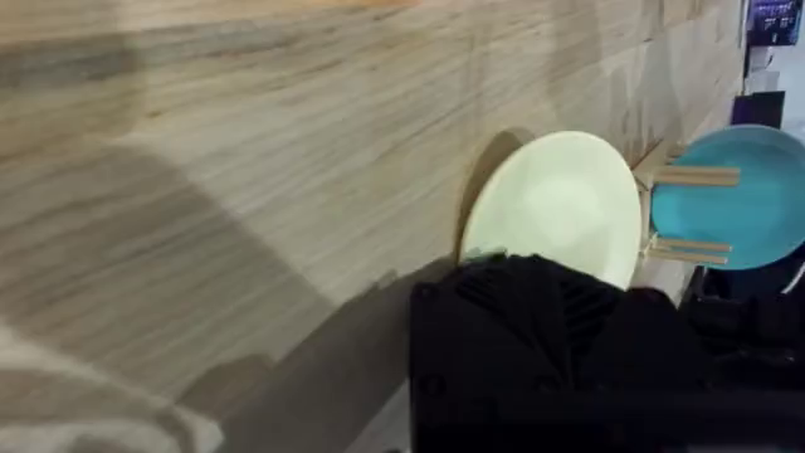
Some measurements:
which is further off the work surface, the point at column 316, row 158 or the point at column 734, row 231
the point at column 734, row 231

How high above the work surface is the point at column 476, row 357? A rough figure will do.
6 centimeters

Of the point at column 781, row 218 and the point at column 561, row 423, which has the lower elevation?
the point at column 561, row 423

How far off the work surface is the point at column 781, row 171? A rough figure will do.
10 centimeters

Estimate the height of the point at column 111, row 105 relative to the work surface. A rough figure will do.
0 centimeters

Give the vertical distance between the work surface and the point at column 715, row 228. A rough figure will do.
6 centimeters

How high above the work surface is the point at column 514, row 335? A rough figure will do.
6 centimeters

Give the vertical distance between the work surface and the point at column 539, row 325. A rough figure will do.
6 centimeters

